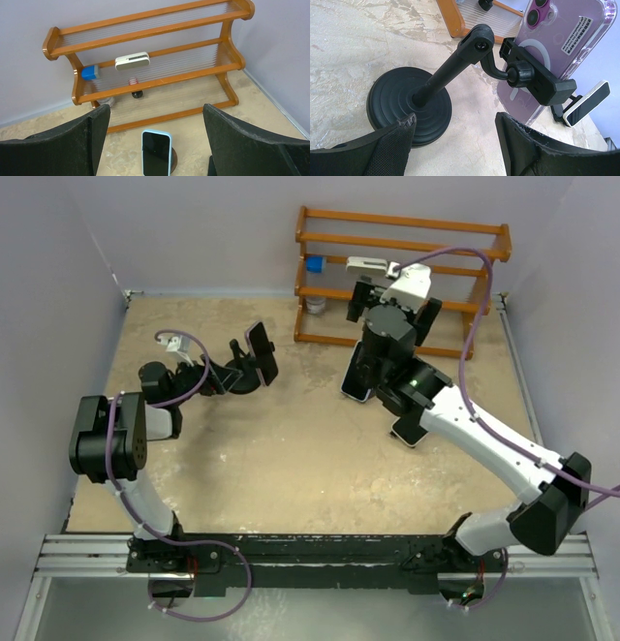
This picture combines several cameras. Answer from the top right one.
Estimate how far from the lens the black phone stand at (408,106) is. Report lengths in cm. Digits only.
19.5
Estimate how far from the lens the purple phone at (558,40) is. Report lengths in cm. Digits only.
13.0
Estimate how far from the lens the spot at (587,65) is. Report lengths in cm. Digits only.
70.7
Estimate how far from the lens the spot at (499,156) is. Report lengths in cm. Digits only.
27.4
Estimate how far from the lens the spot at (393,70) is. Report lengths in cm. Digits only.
20.8
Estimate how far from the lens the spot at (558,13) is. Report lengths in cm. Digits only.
12.6
